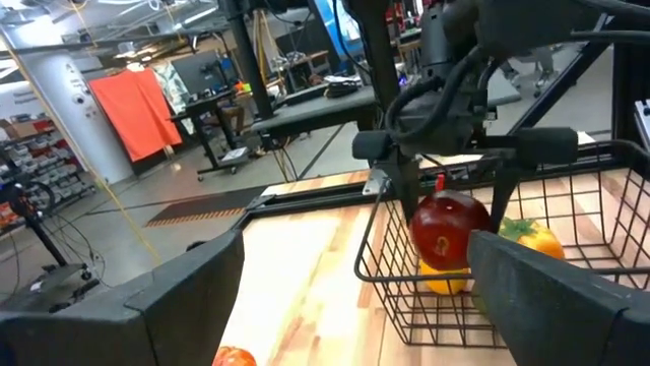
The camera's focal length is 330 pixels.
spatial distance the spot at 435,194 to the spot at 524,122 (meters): 0.32
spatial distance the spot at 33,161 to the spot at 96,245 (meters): 2.86
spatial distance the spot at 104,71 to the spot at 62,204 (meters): 2.29
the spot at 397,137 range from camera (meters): 0.26
